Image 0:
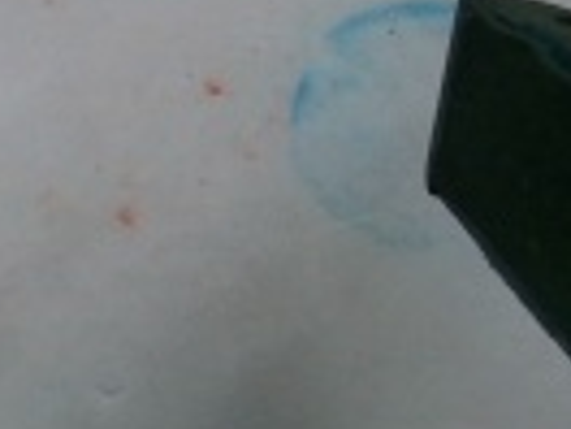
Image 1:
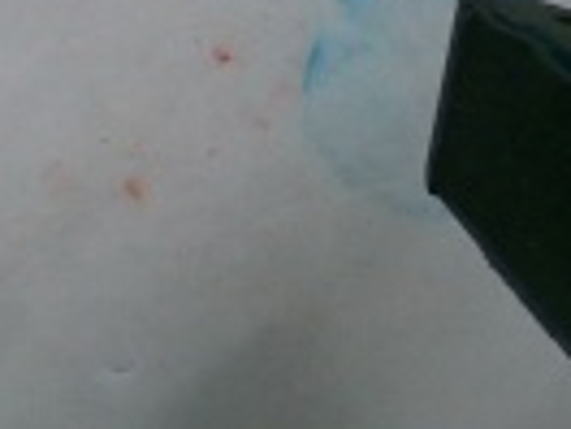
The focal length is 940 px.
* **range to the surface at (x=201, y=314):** 144 mm.
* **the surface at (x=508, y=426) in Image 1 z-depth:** 136 mm.
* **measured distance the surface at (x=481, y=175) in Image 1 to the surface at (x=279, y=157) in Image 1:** 55 mm.
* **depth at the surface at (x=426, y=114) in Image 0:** 166 mm.
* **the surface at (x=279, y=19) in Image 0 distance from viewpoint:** 177 mm.
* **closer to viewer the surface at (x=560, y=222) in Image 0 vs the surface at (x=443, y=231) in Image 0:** The surface at (x=560, y=222) in Image 0.
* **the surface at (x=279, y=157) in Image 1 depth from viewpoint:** 156 mm.
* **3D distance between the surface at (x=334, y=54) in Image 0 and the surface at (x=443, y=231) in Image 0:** 38 mm.
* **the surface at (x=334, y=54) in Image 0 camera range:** 173 mm.
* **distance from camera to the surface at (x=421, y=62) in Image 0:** 171 mm.
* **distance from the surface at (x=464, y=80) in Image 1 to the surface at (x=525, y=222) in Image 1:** 16 mm.
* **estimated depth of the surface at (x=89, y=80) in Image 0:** 173 mm.
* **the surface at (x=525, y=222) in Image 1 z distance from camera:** 100 mm.
